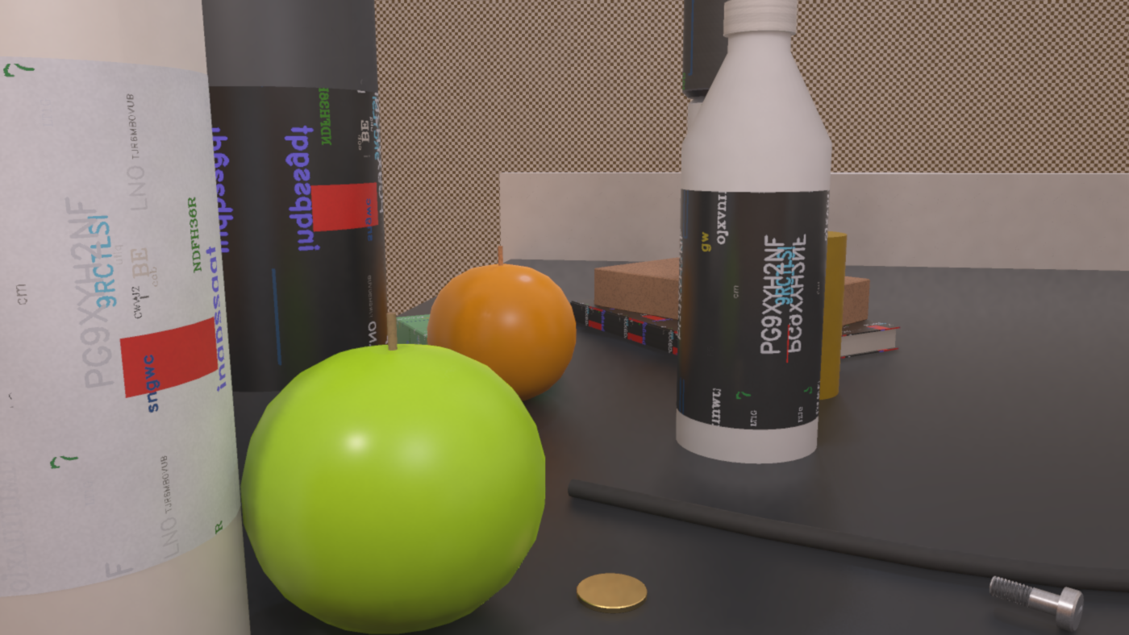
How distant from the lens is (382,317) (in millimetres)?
378

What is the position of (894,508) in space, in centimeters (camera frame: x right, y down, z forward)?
(12.3, 7.1, 33.0)

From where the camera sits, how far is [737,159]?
1.171ft

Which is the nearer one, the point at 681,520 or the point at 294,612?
the point at 294,612

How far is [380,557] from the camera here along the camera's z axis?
0.698ft

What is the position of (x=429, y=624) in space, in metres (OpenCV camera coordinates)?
(-0.035, 0.080, 0.232)

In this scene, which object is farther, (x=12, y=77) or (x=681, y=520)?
(x=681, y=520)

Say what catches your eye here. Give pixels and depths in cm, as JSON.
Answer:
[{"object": "bottle", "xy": [753, 250], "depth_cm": 36.1}, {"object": "coin", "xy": [611, 593], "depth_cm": 26.4}]

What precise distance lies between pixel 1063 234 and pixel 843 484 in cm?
75.9

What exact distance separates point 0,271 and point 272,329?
166 millimetres

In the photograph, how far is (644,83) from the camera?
268.7 centimetres

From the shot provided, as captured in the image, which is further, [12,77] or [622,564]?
[622,564]

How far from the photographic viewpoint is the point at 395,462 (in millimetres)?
214

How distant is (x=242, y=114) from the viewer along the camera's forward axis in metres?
0.325

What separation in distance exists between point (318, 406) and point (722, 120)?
8.43 inches

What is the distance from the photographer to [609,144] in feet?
8.989

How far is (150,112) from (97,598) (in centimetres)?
10.6

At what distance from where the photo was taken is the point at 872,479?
1.178ft
